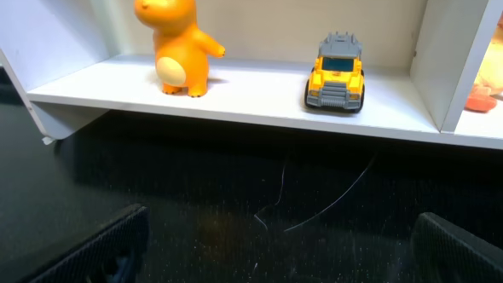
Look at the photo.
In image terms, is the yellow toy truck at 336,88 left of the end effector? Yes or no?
No
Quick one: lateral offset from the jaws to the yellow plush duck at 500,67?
Just about 9.4 inches right.
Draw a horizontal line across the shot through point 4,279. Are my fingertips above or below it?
In the shot, the fingertips are above point 4,279.
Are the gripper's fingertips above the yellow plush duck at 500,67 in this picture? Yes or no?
No.
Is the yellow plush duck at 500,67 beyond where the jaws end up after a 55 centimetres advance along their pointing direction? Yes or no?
No
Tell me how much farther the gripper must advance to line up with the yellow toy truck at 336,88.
8.2 inches ahead.
